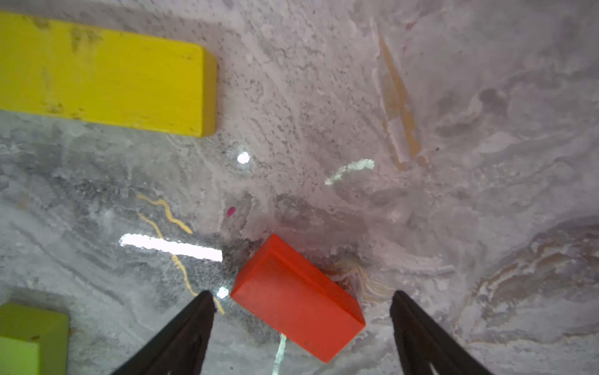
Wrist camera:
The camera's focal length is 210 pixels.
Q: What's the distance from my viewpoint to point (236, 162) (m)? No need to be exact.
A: Around 0.09 m.
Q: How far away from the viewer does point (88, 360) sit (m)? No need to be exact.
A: Somewhere near 0.12 m.
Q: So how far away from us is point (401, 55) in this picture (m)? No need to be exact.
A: Estimated at 0.09 m.
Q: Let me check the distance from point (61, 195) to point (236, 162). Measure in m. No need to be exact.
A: Estimated: 0.08 m.
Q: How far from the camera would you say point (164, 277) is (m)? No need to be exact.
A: Maybe 0.10 m.
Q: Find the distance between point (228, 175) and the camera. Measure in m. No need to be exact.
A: Somewhere near 0.09 m.
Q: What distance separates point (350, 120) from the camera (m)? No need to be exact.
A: Point (350, 120) sits about 0.09 m away.
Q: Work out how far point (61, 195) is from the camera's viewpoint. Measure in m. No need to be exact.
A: The camera is 0.09 m from point (61, 195).
